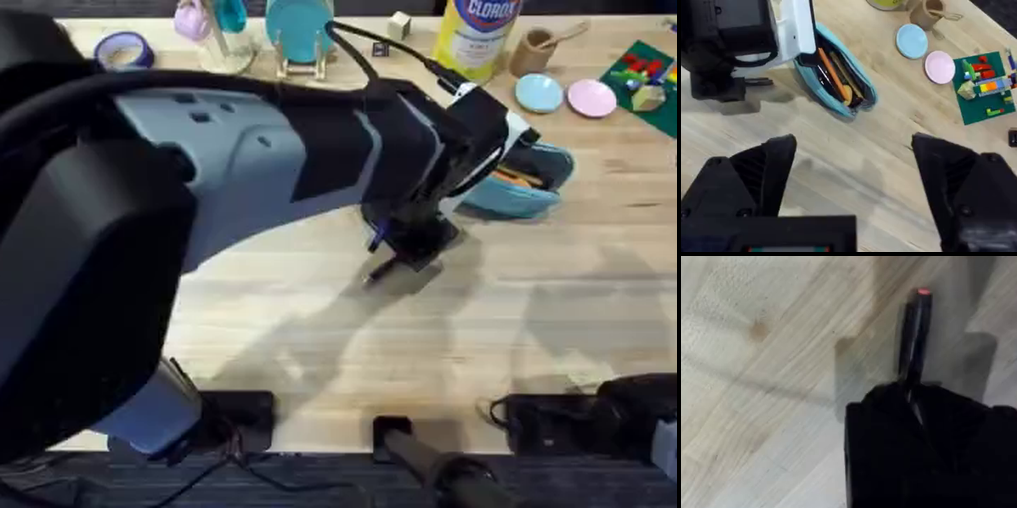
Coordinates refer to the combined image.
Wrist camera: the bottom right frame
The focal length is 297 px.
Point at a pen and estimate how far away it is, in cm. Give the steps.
Pixel: (913, 330)
Endpoints: (905, 390), (922, 288)
Apparent span = sqrt((922 - 905)^2 + (390 - 288)^2) = 103 px
Actual span ≈ 6.4 cm
Depth = focal length * actual span / apparent span = 297 * 6.4 / 103 = 18.5 cm
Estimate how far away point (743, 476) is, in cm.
24.0
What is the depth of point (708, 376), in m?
0.198
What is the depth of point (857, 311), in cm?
18.1
